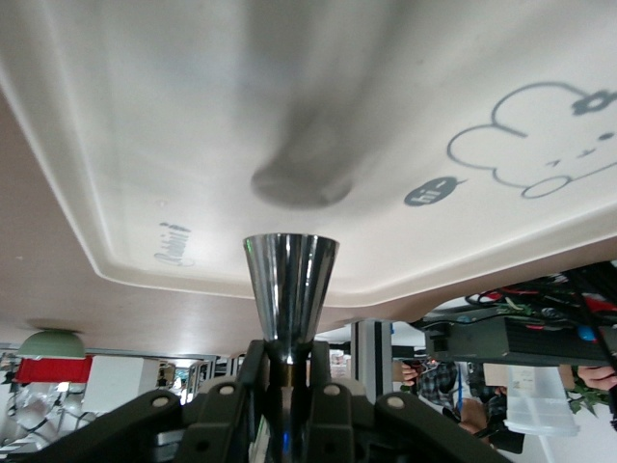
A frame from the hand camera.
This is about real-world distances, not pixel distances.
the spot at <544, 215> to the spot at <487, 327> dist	29.2 cm
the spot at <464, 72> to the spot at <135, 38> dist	8.0 cm
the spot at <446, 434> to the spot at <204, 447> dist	6.1 cm
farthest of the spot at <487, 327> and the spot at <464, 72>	The spot at <487, 327>
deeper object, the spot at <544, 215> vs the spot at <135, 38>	The spot at <544, 215>
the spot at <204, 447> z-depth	8.6 cm
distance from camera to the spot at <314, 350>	14.9 cm
